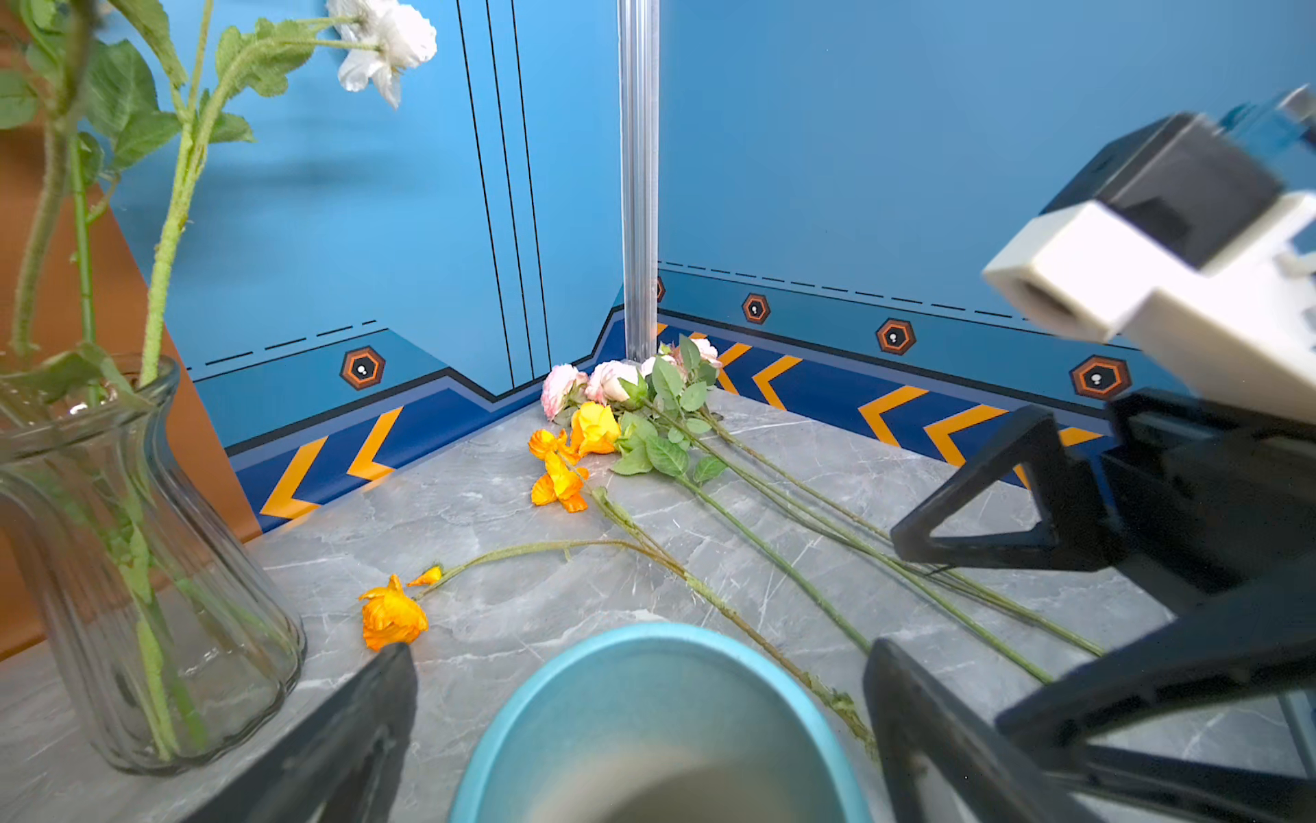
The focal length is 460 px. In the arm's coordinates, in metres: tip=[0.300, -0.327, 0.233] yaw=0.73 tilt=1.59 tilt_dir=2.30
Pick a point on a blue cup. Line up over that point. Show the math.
Blue cup: pixel (660, 724)
Spot straight below the gripper: (636, 782)
Error right in the picture ≈ 0.005 m
Error up in the picture ≈ 0.006 m
Picture right, in the arm's axes = (cos(yaw), sin(yaw)) = (cos(0.73), sin(0.73)) = (0.745, 0.667)
Picture up, in the arm's axes = (-sin(yaw), cos(yaw)) = (-0.667, 0.745)
Move = error right * picture right + error up * picture up = 0.005 * (0.745, 0.667) + 0.006 * (-0.667, 0.745) = (0.000, 0.008) m
Goal = tip + move = (0.300, -0.327) + (0.000, 0.008) = (0.300, -0.319) m
Distance to move = sqrt(0.000^2 + 0.008^2) = 0.008 m
Lined up before the move (within 0.02 m)? 0.008 < 0.02, so yes
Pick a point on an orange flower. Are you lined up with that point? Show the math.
Orange flower: pixel (395, 621)
Spot straight below the gripper: (636, 782)
Error right in the picture ≈ -0.171 m
Error up in the picture ≈ 0.175 m
Picture right, in the arm's axes = (cos(yaw), sin(yaw)) = (cos(0.73), sin(0.73)) = (0.745, 0.667)
Picture up, in the arm's axes = (-sin(yaw), cos(yaw)) = (-0.667, 0.745)
Move = error right * picture right + error up * picture up = -0.171 * (0.745, 0.667) + 0.175 * (-0.667, 0.745) = (-0.244, 0.016) m
Goal = tip + move = (0.300, -0.327) + (-0.244, 0.016) = (0.056, -0.311) m
Distance to move = sqrt((-0.244)^2 + 0.016^2) = 0.245 m
Lined up (within 0.02 m)? 0.245 >= 0.02, so no
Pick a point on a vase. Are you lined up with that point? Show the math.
Vase: pixel (175, 638)
Spot straight below the gripper: (636, 782)
Error right in the picture ≈ -0.261 m
Error up in the picture ≈ 0.124 m
Picture right, in the arm's axes = (cos(yaw), sin(yaw)) = (cos(0.73), sin(0.73)) = (0.745, 0.667)
Picture up, in the arm's axes = (-sin(yaw), cos(yaw)) = (-0.667, 0.745)
Move = error right * picture right + error up * picture up = -0.261 * (0.745, 0.667) + 0.124 * (-0.667, 0.745) = (-0.277, -0.082) m
Goal = tip + move = (0.300, -0.327) + (-0.277, -0.082) = (0.023, -0.409) m
Distance to move = sqrt((-0.277)^2 + (-0.082)^2) = 0.289 m
Lined up (within 0.02 m)? 0.289 >= 0.02, so no
